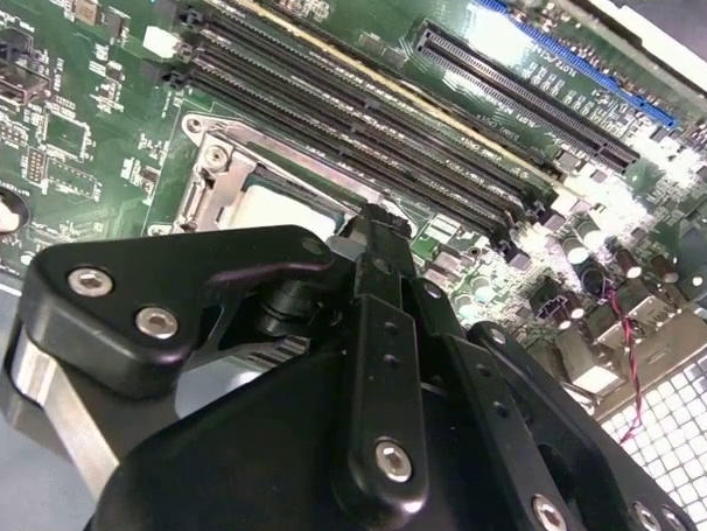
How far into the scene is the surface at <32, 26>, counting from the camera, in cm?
15.5 centimeters
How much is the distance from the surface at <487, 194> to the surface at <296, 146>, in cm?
7.6 centimeters
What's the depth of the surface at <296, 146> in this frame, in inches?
7.0 inches
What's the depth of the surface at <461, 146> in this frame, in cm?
17.2 centimeters
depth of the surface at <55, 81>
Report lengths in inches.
6.6 inches
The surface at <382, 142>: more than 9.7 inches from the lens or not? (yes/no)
no
